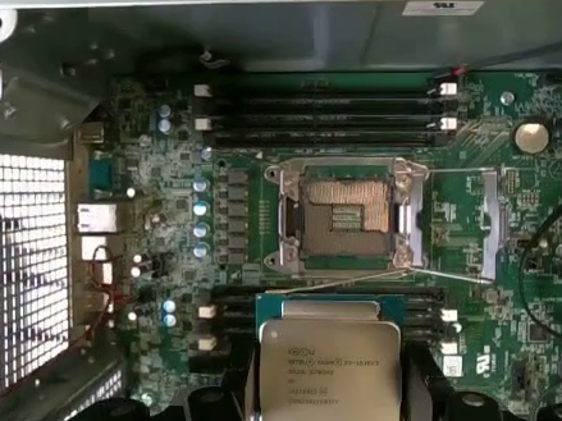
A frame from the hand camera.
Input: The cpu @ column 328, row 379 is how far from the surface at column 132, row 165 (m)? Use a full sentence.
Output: The Euclidean distance from the surface at column 132, row 165 to the cpu @ column 328, row 379 measures 0.234m.
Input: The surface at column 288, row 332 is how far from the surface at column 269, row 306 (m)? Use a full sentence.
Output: The Euclidean distance from the surface at column 269, row 306 to the surface at column 288, row 332 measures 0.012m.
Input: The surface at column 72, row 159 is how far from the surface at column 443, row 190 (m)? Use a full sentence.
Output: The Euclidean distance from the surface at column 443, row 190 to the surface at column 72, row 159 measures 0.229m.
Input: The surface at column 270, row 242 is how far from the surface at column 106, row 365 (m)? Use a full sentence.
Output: The Euclidean distance from the surface at column 106, row 365 to the surface at column 270, row 242 measures 0.127m.
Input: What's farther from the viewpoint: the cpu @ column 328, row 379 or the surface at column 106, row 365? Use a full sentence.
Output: Of the cpu @ column 328, row 379 and the surface at column 106, row 365, the one with the larger depth is the surface at column 106, row 365.
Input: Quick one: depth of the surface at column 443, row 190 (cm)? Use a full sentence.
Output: The distance between the lens and the surface at column 443, row 190 is 31.7cm.
